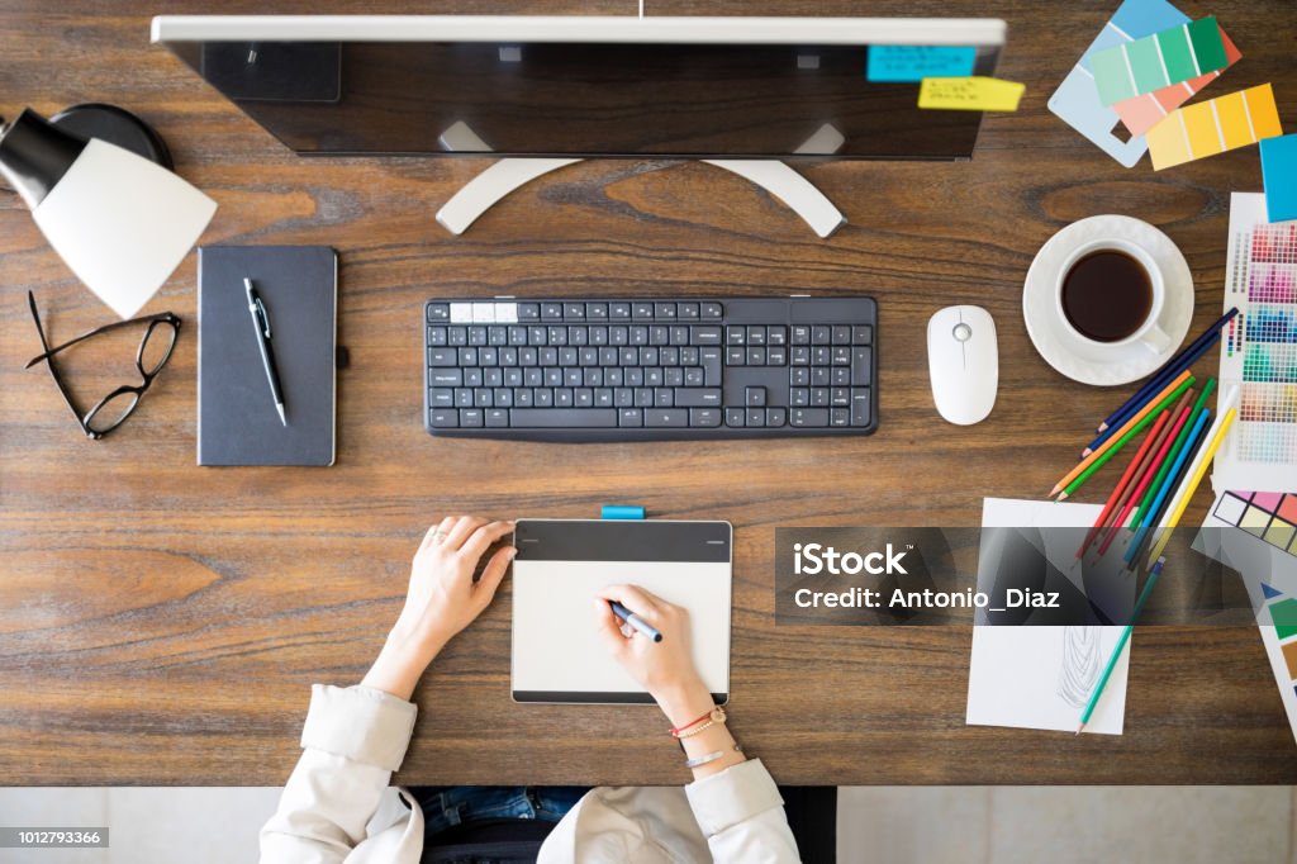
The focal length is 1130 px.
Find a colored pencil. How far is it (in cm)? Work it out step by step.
Pixel: (1198, 468)
Edges: (1153, 556), (1238, 388)
Apparent span = sqrt((1238 - 1153)^2 + (556 - 388)^2) = 188 px
Physical span: about 17.7 cm
Depth = focal length * physical span / apparent span = 1130 * 17.7 / 188 = 106.4 cm
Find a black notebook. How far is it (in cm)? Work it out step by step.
Pixel: (240, 356)
Edges: (264, 463), (269, 247)
Apparent span = sqrt((269 - 264)^2 + (463 - 247)^2) = 216 px
Physical span: about 20.4 cm
Depth = focal length * physical span / apparent span = 1130 * 20.4 / 216 = 106.7 cm
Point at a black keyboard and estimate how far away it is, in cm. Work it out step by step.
Pixel: (650, 368)
Edges: (428, 371), (875, 368)
Apparent span = sqrt((875 - 428)^2 + (371 - 368)^2) = 447 px
Physical span: about 41.9 cm
Depth = focal length * physical span / apparent span = 1130 * 41.9 / 447 = 105.9 cm
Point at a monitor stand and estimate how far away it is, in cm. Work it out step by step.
Pixel: (535, 169)
Edges: (456, 193), (846, 219)
Apparent span = sqrt((846 - 456)^2 + (219 - 193)^2) = 391 px
Physical span: about 36.8 cm
Depth = focal length * physical span / apparent span = 1130 * 36.8 / 391 = 106.4 cm
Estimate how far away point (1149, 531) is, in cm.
106.8
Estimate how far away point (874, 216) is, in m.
1.07
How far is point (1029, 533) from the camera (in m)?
1.07
